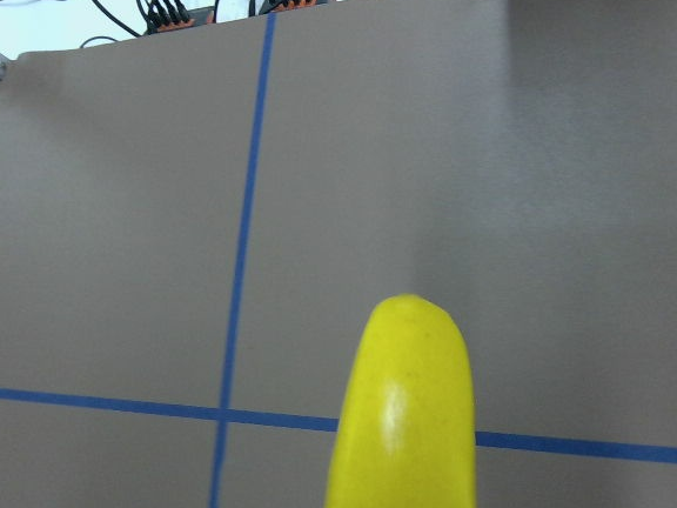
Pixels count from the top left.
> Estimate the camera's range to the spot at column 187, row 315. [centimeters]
49.8
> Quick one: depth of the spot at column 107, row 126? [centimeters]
59.7
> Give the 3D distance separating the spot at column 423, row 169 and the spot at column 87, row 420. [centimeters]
38.2
